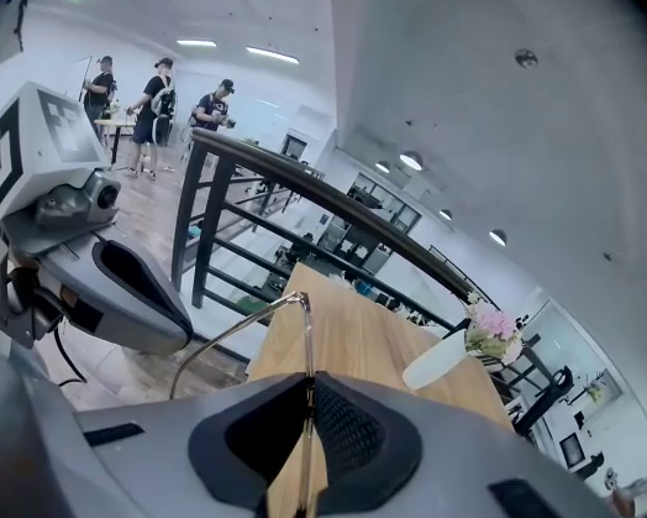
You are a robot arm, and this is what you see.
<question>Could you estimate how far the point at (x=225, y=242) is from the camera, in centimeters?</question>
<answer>Approximately 75.9 centimeters.</answer>
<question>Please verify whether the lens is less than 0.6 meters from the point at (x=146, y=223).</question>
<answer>No.</answer>
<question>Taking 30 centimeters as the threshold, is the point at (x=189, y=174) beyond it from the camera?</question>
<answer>Yes.</answer>
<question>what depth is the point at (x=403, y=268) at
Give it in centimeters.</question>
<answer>Maybe 647.9 centimeters.</answer>
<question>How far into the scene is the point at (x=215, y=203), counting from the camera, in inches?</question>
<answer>Roughly 26.2 inches.</answer>
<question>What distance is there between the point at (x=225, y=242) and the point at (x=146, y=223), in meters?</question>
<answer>I'd say 1.571 meters.</answer>
